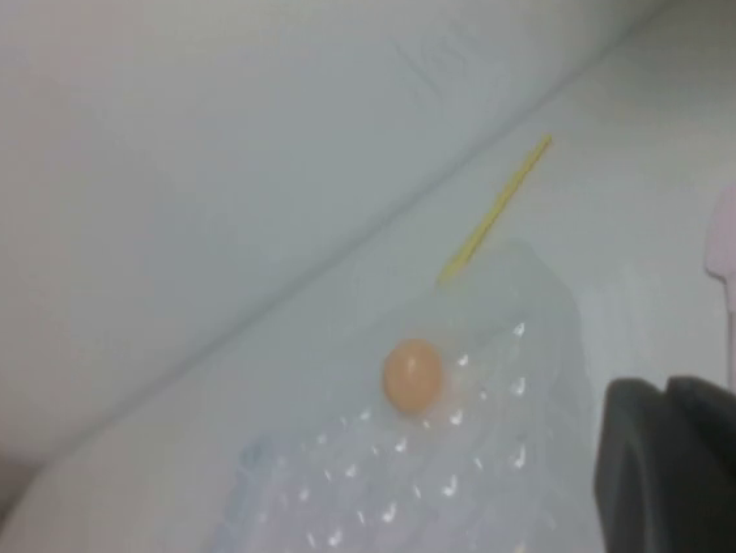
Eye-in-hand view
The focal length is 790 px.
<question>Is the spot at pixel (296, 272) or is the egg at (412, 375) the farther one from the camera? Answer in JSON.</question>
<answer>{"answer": "spot at pixel (296, 272)"}</answer>
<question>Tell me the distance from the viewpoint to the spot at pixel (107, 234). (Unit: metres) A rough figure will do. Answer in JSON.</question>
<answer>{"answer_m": 0.82}</answer>
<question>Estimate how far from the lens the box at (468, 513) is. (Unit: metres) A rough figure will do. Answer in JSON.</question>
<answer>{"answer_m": 0.45}</answer>
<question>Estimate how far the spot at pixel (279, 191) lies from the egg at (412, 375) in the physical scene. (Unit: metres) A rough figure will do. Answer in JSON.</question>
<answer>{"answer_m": 0.30}</answer>
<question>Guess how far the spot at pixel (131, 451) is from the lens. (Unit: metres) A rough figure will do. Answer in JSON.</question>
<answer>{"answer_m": 0.96}</answer>
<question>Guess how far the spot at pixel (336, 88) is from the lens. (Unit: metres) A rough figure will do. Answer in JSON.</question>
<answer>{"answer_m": 0.72}</answer>
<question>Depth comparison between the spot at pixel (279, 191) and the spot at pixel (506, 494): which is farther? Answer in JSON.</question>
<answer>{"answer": "spot at pixel (279, 191)"}</answer>
